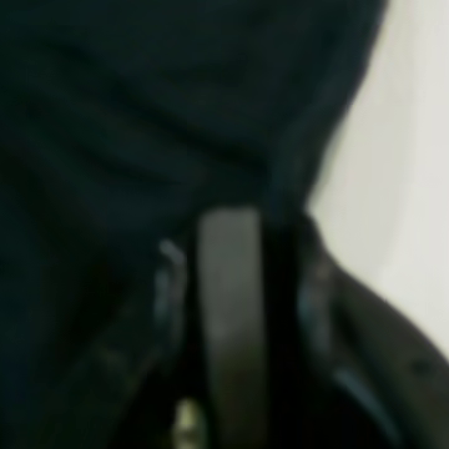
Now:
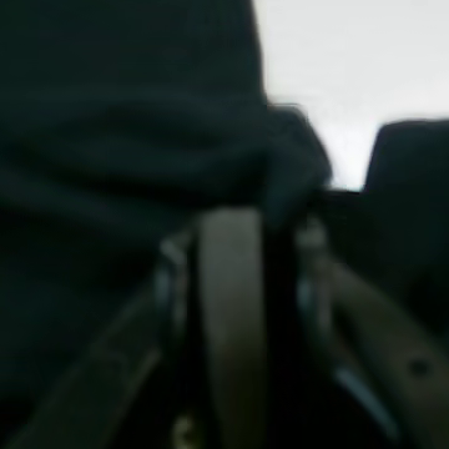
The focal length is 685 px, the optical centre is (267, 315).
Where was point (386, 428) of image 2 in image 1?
on the gripper
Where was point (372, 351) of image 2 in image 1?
on the gripper
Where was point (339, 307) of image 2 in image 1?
on the gripper
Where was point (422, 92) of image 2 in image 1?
out of view
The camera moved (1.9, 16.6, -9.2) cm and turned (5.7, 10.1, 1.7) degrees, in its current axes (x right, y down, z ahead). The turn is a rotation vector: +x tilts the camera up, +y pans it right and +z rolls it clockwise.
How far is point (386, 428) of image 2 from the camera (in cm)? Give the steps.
Same point in image 1: it moves with the camera, so can't triangulate
Depth ≈ 7.9 cm
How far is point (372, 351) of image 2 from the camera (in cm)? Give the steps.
Same point in image 1: it moves with the camera, so can't triangulate
Depth ≈ 8.7 cm
